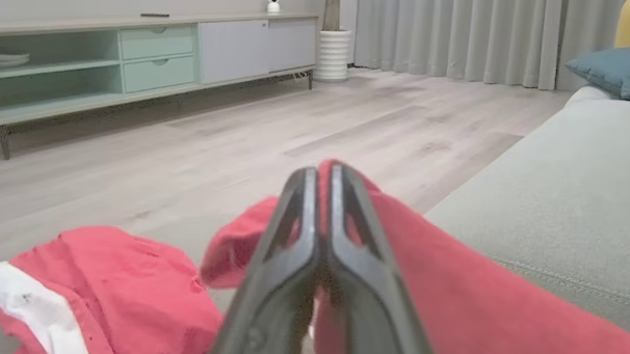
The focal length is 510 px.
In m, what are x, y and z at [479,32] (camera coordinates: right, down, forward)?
(1.218, -1.070, 3.714)

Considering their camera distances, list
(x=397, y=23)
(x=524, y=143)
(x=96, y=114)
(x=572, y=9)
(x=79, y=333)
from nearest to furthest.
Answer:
(x=79, y=333), (x=524, y=143), (x=96, y=114), (x=572, y=9), (x=397, y=23)

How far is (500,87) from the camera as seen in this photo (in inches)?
141.56

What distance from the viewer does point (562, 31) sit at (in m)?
3.410

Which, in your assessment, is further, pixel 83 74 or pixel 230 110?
pixel 230 110

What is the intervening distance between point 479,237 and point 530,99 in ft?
9.263

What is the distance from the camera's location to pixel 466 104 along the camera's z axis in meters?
3.035

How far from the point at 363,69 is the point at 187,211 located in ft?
9.833

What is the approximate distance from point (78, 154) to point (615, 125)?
1.869m

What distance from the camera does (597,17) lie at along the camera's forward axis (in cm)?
326.9

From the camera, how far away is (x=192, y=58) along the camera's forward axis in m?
2.569

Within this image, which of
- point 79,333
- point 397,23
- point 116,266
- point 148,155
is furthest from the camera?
point 397,23

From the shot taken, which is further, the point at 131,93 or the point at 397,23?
the point at 397,23

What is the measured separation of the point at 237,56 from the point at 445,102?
127.4 centimetres

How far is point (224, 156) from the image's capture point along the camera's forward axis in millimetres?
2047

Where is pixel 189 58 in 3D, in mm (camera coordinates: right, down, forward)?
(-635, -601, 2558)

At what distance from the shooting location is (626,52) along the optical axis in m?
1.641

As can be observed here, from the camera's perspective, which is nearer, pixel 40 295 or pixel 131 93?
pixel 40 295

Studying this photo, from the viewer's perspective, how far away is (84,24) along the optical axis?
2.115 metres

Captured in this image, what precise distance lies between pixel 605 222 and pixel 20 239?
1378 millimetres

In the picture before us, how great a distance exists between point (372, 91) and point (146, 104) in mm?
1439

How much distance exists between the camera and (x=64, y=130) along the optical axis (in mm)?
2366

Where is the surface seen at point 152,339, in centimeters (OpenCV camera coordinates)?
(-11.5, 11.5, 37.0)
